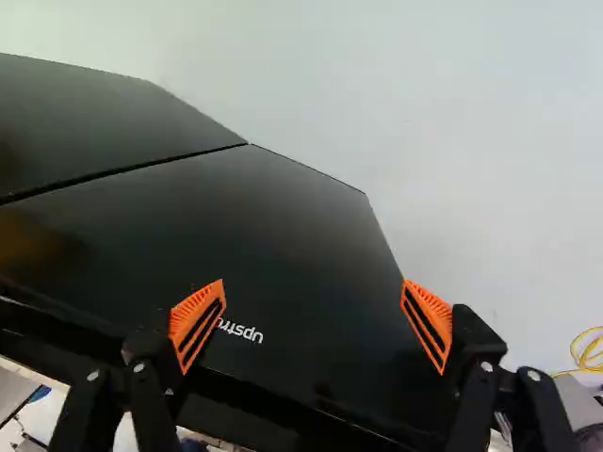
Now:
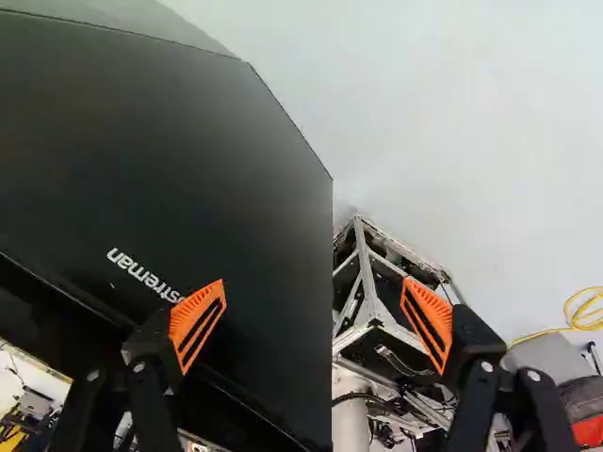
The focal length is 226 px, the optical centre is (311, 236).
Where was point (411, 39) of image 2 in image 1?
[391, 123]
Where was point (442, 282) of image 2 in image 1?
hidden
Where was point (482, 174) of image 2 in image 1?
[468, 228]
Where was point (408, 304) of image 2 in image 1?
on the gripper
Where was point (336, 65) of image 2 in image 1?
[329, 144]
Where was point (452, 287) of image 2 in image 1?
hidden
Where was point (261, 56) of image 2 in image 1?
[266, 140]
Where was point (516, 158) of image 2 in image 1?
[497, 213]
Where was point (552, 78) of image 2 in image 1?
[520, 146]
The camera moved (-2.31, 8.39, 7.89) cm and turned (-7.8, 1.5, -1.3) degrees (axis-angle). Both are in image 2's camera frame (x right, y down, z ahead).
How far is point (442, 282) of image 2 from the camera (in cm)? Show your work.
Same point in image 1: hidden, so can't triangulate
Estimated depth ≈ 97.4 cm
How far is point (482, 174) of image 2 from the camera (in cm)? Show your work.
Same point in image 1: (468, 228)
Lens distortion: small
Without the rotation = (468, 228) rotated by (7.8, -1.5, 1.3) degrees = (462, 201)
Disparity in y = 201 − 174 = 27 px
Pixels from centre = 201 − 236 = -35 px
Depth = (focal length × move down − pixels from centre × move ahead) ÷ disparity = (226 × 8.39 − (-35) × 7.89) ÷ 27 = (1896.14 − (-276.15)) ÷ 27 = 2172.29 ÷ 27 = 80.5 cm
